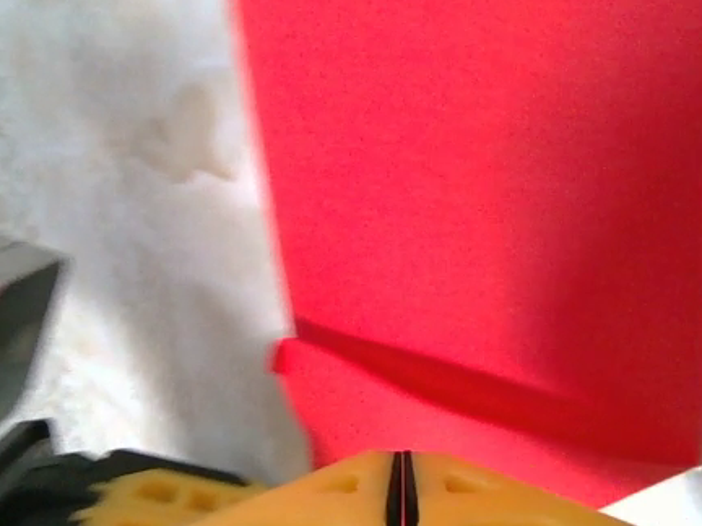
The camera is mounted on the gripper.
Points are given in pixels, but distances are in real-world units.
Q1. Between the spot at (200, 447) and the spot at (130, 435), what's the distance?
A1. Looks like 2.7 inches.

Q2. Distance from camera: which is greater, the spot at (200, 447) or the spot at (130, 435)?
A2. It's the spot at (130, 435).

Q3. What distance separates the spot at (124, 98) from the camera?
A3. Its depth is about 8.1 inches.

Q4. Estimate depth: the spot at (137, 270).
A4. I'd estimate 9.1 inches.

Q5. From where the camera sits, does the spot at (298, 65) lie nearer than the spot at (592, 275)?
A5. No

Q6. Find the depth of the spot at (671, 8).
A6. About 3.0 inches from the camera.

